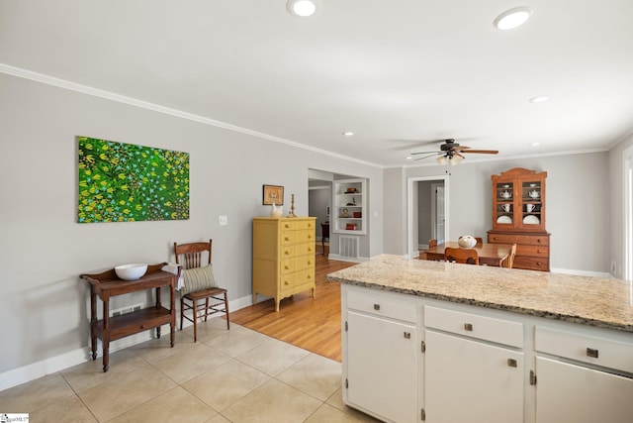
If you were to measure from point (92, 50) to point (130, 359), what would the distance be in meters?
2.45

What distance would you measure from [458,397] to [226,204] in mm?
3055

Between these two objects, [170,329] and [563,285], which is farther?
[170,329]

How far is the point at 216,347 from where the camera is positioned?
9.33ft

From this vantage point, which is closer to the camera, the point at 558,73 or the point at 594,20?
the point at 594,20

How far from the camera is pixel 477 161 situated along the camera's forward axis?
255 inches

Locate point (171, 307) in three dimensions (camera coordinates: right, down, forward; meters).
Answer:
(-1.34, 0.89, 2.77)

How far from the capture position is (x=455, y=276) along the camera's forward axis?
192cm

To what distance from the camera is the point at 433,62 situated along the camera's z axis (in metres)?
2.17

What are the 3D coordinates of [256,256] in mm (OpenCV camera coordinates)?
(-797, 593, 3975)

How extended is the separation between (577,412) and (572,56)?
7.15 ft

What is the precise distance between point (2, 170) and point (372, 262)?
2.85m

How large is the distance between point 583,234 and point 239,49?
6.68m

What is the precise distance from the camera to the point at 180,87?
2.60 meters

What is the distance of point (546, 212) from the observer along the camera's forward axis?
5805 millimetres

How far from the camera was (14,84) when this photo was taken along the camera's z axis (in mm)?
2248

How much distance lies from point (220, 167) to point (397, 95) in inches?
85.9

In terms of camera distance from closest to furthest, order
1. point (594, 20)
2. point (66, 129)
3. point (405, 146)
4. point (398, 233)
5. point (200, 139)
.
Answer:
point (594, 20), point (66, 129), point (200, 139), point (405, 146), point (398, 233)

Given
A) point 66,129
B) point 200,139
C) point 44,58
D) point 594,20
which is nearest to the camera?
point 594,20

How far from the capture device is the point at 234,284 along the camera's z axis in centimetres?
384

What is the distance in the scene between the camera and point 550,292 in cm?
156

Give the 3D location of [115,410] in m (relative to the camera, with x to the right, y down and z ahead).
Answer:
(-1.32, 1.31, 1.96)

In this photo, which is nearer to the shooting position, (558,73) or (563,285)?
(563,285)
